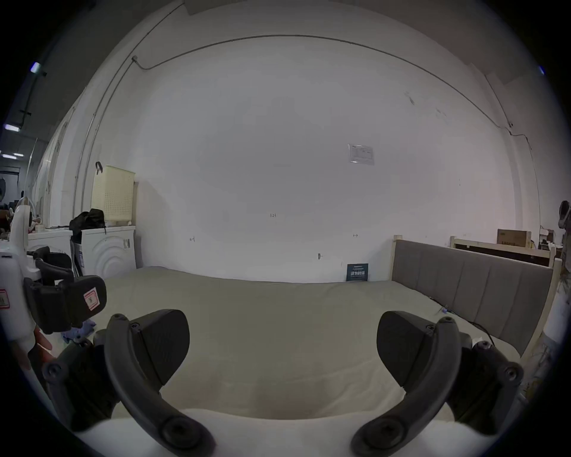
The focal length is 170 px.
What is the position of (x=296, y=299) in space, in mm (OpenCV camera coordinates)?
(61, 379, 856)

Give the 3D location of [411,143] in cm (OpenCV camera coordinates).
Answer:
(116.3, -78.8, 114.5)

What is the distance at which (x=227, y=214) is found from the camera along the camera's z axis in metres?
1.184

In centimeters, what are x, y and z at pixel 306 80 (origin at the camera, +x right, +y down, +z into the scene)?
(18.6, -134.1, 113.4)

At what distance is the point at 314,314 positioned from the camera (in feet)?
2.242

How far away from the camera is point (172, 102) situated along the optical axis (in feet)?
3.748

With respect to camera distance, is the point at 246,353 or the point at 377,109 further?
the point at 377,109

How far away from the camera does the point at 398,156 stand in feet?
3.785

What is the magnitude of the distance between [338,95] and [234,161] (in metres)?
1.082

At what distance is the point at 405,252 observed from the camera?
94.7cm

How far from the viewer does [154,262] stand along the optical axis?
1207 millimetres

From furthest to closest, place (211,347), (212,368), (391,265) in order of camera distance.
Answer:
(391,265) → (211,347) → (212,368)

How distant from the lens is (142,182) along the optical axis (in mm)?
1187

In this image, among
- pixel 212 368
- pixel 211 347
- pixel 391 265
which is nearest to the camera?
pixel 212 368

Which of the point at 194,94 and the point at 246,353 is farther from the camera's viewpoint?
the point at 194,94

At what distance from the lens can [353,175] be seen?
116.8cm

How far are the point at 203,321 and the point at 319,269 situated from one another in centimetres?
85.6

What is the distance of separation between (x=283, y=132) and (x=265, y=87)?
1.745 ft

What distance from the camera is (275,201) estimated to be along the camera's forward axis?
3.870 ft

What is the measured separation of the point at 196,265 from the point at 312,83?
1.855 m

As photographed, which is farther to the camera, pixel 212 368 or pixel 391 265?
pixel 391 265

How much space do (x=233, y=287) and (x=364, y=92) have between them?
1.966m

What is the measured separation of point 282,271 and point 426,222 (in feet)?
4.344
